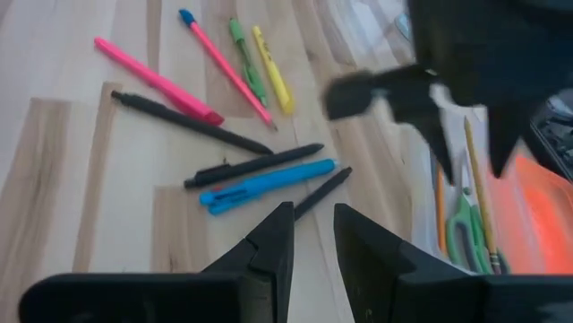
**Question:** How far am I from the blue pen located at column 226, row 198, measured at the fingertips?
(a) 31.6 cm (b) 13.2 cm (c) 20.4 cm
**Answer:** b

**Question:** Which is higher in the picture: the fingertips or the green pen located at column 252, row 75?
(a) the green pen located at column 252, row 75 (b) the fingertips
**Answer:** a

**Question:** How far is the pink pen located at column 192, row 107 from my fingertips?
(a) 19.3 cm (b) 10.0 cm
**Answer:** a

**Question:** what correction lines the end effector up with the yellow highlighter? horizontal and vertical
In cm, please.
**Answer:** Left: 1.8 cm / up: 2.0 cm.

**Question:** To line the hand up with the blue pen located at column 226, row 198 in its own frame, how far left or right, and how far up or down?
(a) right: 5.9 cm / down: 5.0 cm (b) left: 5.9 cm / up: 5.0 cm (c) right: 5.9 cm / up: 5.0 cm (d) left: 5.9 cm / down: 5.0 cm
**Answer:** d

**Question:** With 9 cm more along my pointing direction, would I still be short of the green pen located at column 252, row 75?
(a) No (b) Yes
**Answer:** b

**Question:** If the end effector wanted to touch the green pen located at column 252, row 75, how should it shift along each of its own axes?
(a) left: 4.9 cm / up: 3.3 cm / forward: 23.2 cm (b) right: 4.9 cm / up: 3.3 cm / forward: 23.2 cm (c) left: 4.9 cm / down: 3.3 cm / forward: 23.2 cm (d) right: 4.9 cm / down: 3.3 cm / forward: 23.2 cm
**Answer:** a

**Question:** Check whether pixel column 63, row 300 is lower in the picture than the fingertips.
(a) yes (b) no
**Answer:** a

